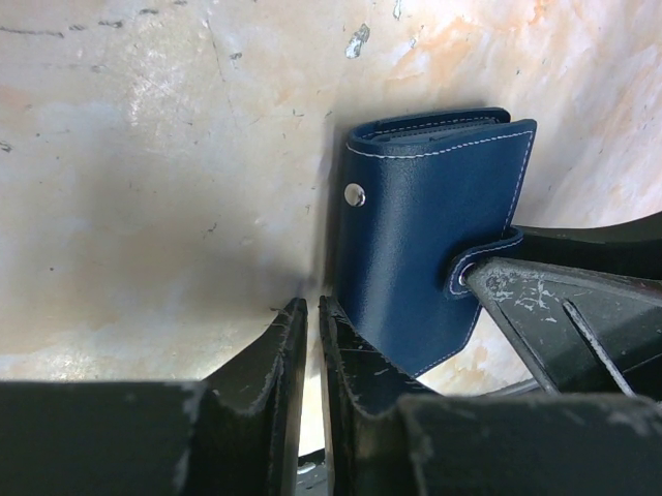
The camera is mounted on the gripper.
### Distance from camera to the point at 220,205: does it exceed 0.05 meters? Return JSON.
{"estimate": true}

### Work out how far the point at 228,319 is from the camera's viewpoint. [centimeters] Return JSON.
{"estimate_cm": 13.2}

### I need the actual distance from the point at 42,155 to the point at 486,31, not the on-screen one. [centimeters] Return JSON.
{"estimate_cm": 13.3}

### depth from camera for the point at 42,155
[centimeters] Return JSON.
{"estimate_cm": 8.0}

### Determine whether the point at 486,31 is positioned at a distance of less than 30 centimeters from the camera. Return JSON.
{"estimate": true}

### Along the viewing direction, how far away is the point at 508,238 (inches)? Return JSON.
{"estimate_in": 6.8}

